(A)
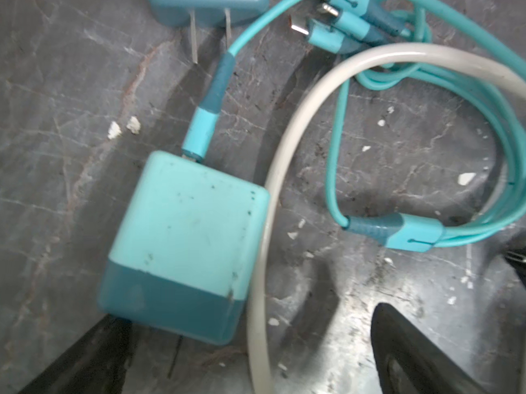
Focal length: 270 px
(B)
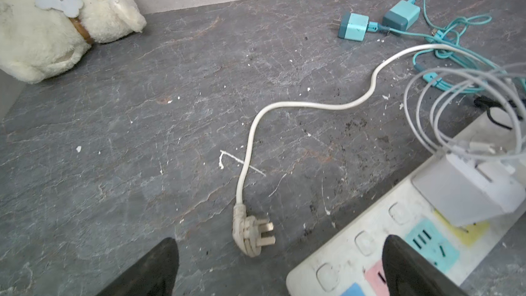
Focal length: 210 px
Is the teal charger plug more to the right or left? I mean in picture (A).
Left.
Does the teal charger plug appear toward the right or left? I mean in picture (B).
Right.
